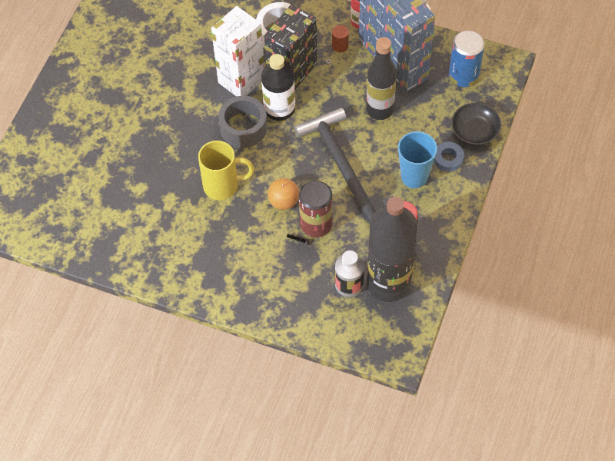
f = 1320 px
<question>Estimate how far from the lens the bowl near (476,124) is. I need it in m.</question>
<answer>Depth: 2.82 metres.</answer>
<question>between the spot at (458,81) and the spot at (500,358) which is further from camera</question>
<answer>My answer is the spot at (500,358).</answer>
<question>Guess how far the cup near (416,158) is from the lens. I need it in m.</question>
<answer>Close to 2.75 metres.</answer>
